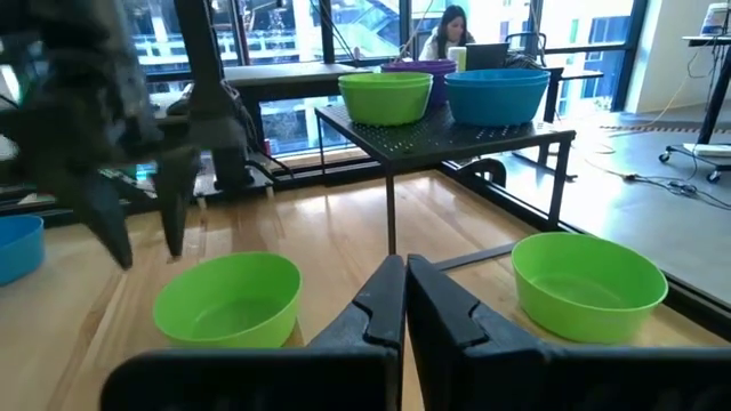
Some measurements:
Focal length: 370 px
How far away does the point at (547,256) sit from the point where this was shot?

0.378 meters

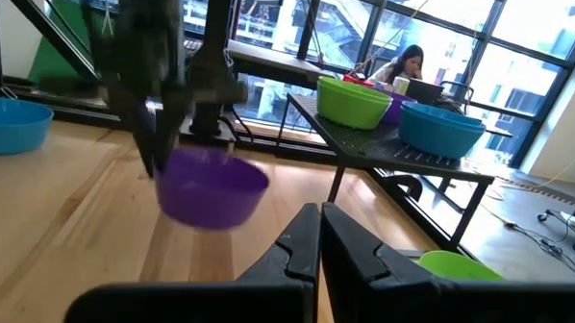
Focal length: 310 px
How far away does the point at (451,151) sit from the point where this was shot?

0.423 meters

